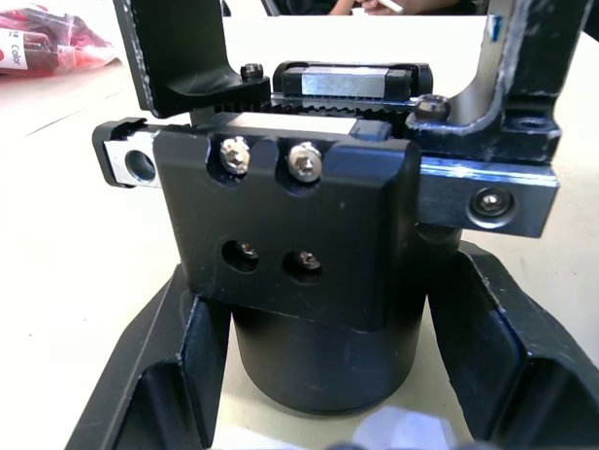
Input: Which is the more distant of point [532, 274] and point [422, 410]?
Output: Point [532, 274].
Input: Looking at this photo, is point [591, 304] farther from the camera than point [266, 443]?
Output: Yes.
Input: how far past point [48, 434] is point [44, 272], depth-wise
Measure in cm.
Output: 4.5 cm.
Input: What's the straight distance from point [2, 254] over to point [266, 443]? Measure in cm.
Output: 12.5 cm.
